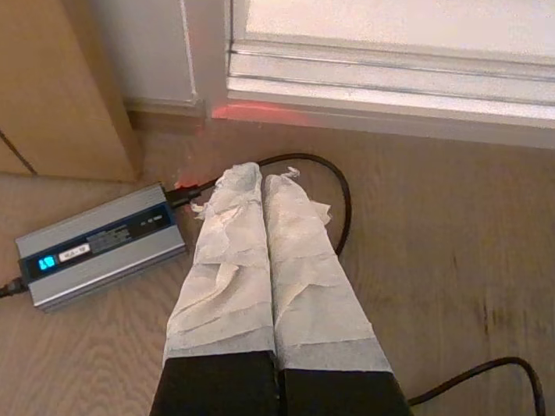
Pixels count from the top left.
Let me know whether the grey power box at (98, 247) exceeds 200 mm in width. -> no
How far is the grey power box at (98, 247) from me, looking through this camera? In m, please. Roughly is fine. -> Around 0.71 m.
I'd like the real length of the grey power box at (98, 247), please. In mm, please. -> Roughly 223 mm.
